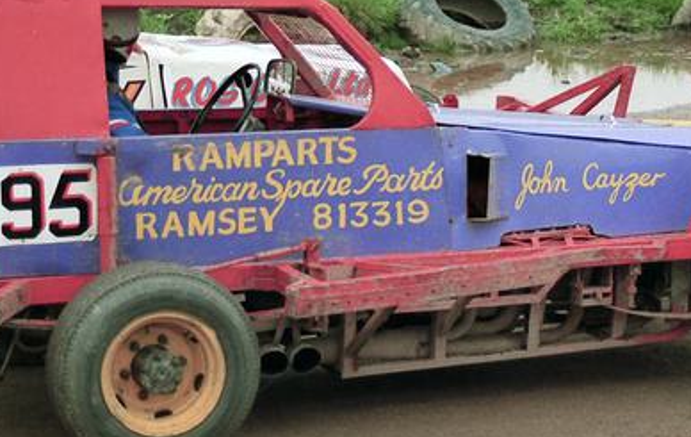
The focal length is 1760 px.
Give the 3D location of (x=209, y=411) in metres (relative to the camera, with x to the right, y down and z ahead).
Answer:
(-0.45, 0.64, 5.84)

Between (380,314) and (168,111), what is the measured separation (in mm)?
1948

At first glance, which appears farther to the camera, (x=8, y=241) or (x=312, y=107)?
(x=312, y=107)

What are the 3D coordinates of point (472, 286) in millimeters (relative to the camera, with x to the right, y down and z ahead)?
(458, 244, 6325)

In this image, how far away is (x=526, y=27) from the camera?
54.6 ft

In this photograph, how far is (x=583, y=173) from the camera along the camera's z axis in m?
6.76

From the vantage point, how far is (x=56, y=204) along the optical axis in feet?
19.8

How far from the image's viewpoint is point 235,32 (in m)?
13.9

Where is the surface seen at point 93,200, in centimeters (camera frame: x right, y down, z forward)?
(-86, -6, 607)

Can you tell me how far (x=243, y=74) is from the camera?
275 inches

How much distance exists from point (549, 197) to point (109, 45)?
175cm

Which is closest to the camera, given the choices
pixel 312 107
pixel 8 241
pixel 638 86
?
pixel 8 241

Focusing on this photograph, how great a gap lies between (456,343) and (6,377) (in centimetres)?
193

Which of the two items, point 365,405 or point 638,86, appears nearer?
point 365,405

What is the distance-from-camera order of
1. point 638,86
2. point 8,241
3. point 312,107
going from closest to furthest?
point 8,241
point 312,107
point 638,86

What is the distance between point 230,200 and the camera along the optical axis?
6251 millimetres

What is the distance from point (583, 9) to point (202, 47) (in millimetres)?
8605

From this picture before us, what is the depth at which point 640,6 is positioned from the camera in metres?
17.8

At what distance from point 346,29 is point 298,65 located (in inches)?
40.3

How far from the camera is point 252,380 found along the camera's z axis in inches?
232

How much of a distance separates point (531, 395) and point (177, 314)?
174 cm

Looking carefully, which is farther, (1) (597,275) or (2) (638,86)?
(2) (638,86)

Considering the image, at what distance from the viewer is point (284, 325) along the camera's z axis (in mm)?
6388
